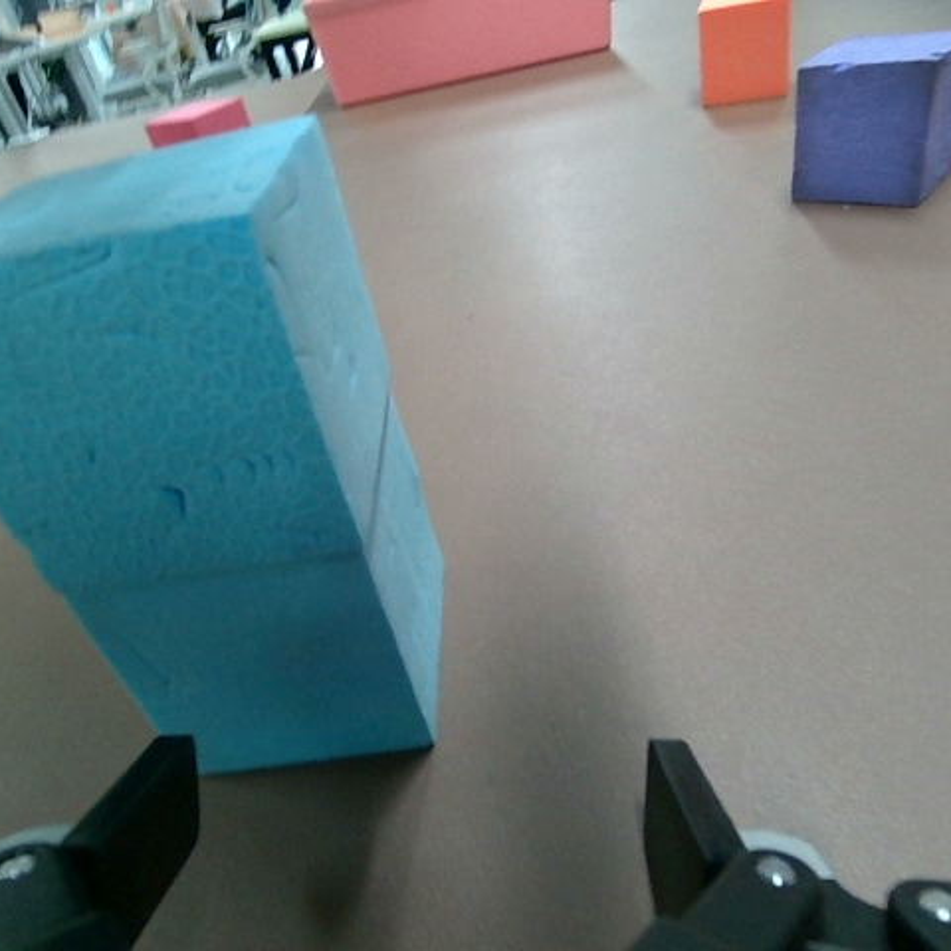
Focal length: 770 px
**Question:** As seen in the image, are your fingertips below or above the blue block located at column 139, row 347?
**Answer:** below

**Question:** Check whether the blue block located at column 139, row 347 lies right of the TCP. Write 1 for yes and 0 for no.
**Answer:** 0

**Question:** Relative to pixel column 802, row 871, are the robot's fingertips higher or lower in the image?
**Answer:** higher

